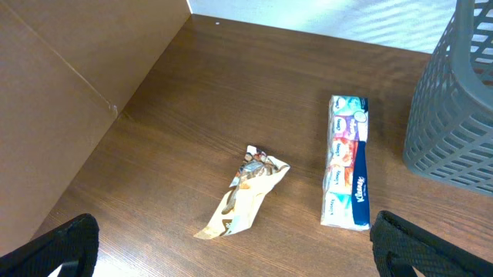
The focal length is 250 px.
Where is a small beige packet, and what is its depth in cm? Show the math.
Position in the image: (263, 170)
Opposite edges: (221, 235), (269, 156)
Size in pixels = √((269 − 221)² + (235 − 156)²) = 92 px
True size ≈ 17.5 cm
Depth = focal length × true size ÷ size in pixels = 250 × 17.5 ÷ 92 = 47.6 cm
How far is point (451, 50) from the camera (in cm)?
28.3
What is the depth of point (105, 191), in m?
0.569
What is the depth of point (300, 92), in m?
0.619
